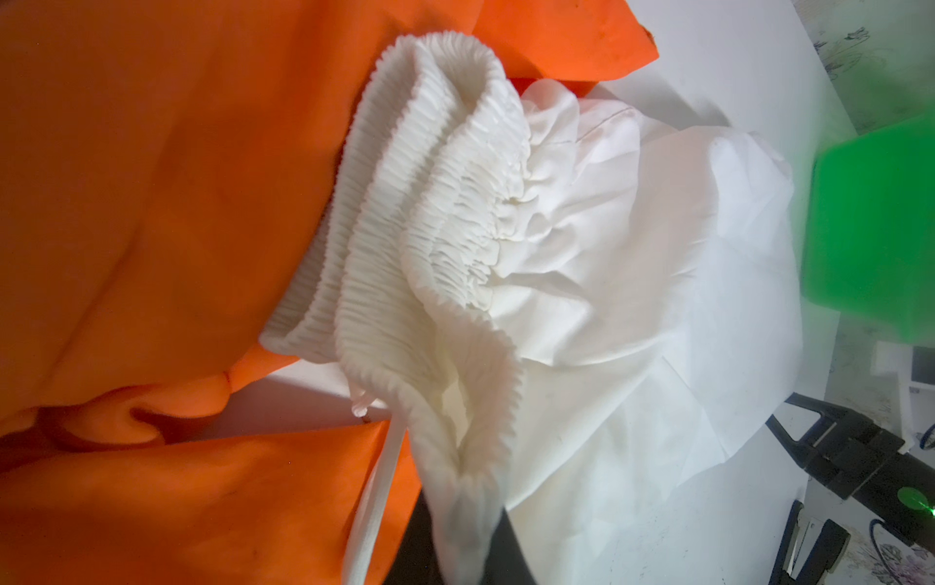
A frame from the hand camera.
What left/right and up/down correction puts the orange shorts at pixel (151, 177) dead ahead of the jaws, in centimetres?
7 centimeters to the left, then 8 centimeters up.
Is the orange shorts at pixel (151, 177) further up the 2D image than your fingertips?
Yes.
